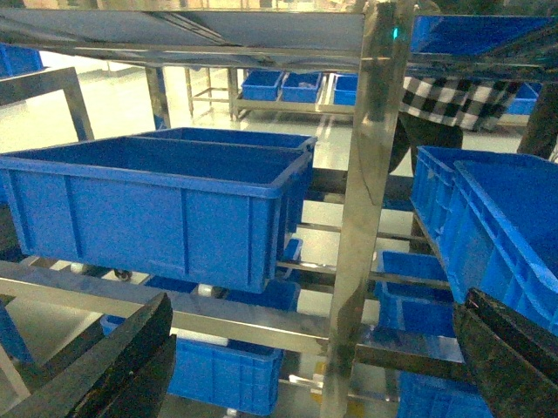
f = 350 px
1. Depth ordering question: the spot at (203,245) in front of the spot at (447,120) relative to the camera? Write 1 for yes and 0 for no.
1
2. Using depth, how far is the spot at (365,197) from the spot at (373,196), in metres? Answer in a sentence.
The distance is about 0.008 meters.
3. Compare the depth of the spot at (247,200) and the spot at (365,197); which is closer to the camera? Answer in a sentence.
The nearer one is the spot at (365,197).
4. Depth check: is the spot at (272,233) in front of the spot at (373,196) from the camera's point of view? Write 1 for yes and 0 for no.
0
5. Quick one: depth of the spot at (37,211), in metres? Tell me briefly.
Looks like 0.566 meters.
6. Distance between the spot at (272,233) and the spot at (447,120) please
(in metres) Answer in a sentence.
It comes to 0.828 meters.
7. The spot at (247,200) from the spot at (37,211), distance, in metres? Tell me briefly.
Roughly 0.361 meters.
